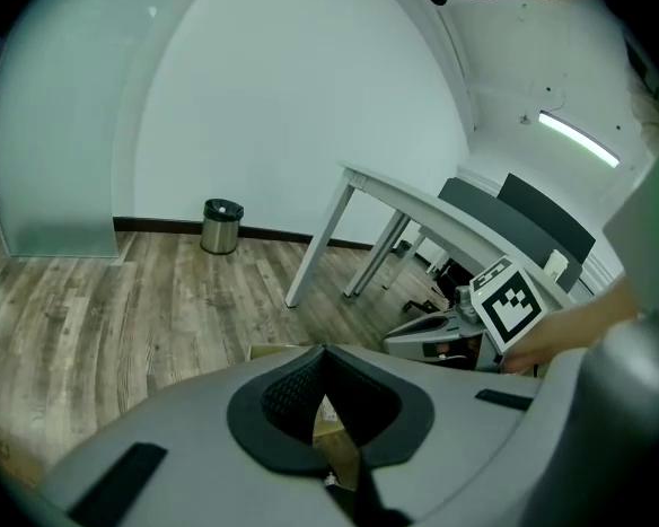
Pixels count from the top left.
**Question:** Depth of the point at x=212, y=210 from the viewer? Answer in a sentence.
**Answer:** From where the picture was taken, the point at x=212, y=210 is about 80.8 centimetres away.

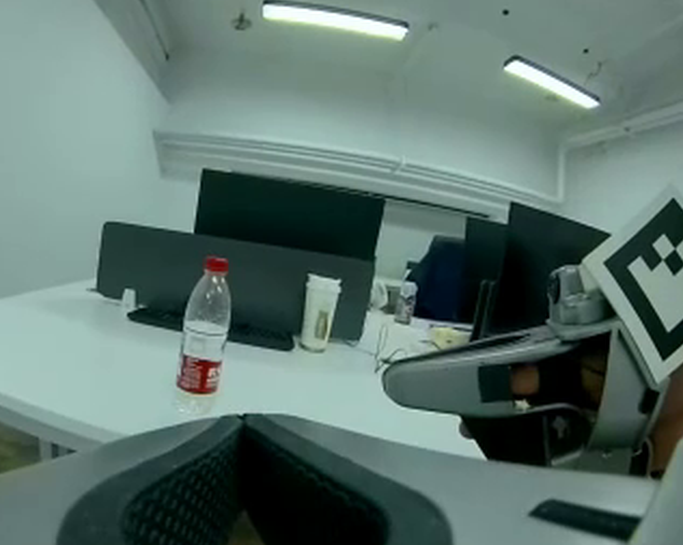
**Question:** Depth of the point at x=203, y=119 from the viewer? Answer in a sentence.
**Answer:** From where the picture was taken, the point at x=203, y=119 is about 327.7 centimetres away.

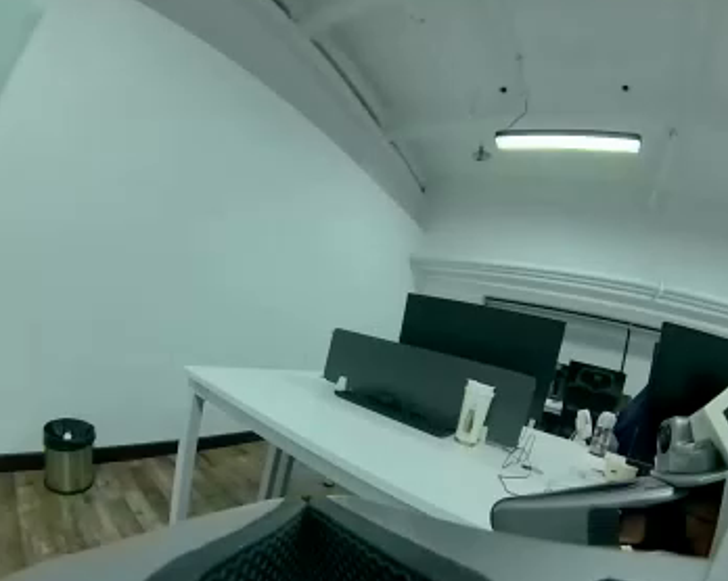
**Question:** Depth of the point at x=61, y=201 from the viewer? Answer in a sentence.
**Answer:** From where the picture was taken, the point at x=61, y=201 is about 101.2 centimetres away.

